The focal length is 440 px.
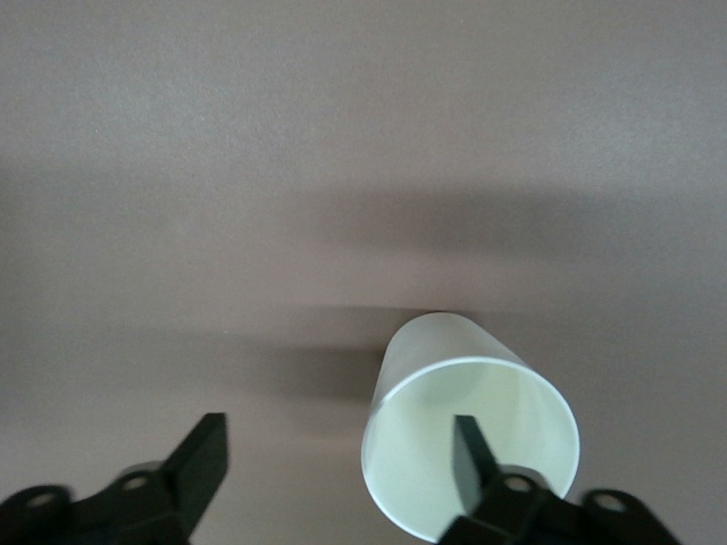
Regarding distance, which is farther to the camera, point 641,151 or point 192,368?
point 192,368

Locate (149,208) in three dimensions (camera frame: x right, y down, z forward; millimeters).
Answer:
(-107, -34, 215)

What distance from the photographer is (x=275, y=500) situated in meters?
0.256

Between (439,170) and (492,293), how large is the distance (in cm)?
6.8

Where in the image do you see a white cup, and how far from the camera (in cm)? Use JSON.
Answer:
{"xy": [417, 443], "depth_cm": 20.9}

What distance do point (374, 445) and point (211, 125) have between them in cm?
16.1

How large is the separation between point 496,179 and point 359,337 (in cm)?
10.5

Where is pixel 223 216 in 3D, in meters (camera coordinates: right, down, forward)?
(-0.071, -0.030, 0.216)

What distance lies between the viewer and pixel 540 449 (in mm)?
182

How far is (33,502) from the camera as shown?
0.101 metres

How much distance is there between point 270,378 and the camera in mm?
237

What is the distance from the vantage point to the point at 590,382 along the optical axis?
0.240 m

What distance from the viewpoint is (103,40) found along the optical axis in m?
0.197

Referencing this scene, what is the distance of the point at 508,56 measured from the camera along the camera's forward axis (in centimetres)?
20.0

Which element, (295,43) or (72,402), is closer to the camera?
(295,43)

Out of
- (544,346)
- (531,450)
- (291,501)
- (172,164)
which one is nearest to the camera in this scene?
(531,450)

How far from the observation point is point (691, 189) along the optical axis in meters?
0.215
